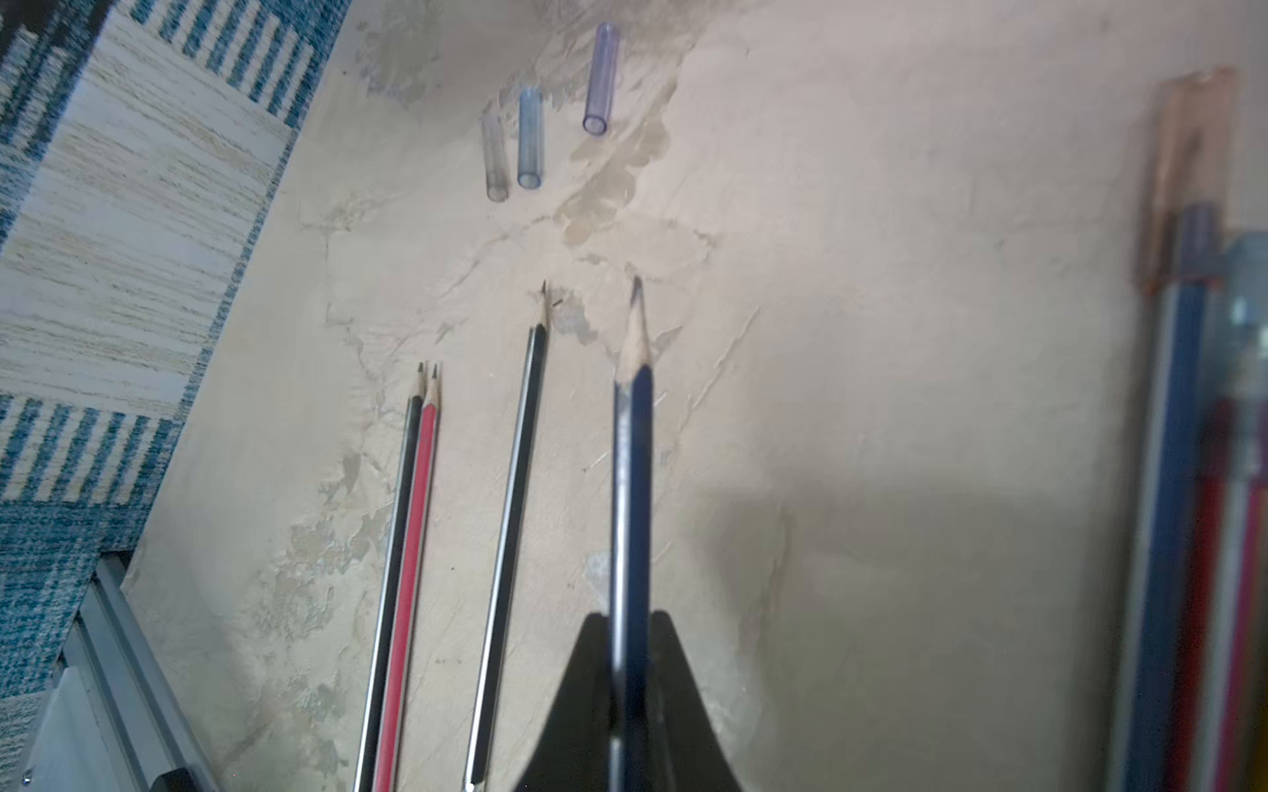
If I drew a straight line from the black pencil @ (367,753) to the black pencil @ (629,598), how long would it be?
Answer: 17.2 cm
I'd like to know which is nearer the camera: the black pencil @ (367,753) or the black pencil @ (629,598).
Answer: The black pencil @ (629,598)
